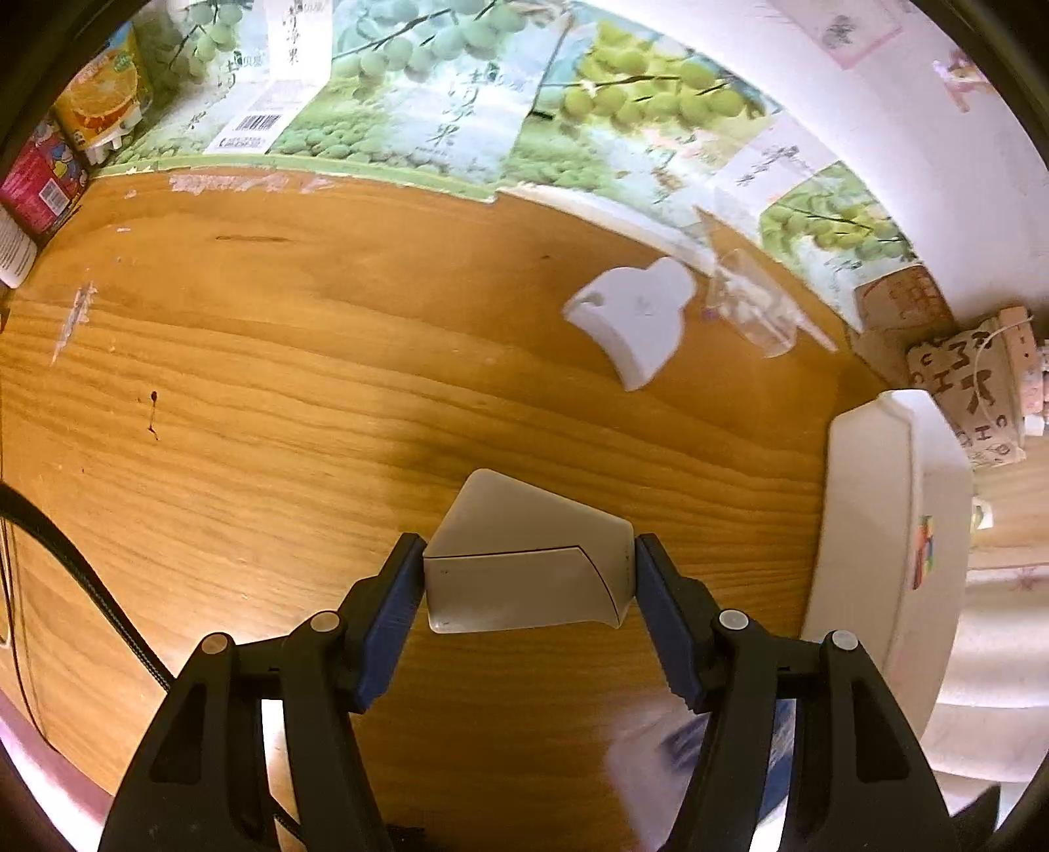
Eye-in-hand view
The physical length of the white wedge-shaped box comes to roughly 57 mm.
Between the white wedge-shaped box and the wooden desk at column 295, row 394, the one lying at greater depth is the wooden desk.
The 3D distance between the white wedge-shaped box at column 524, row 565 and the wooden desk comes to 126 mm.
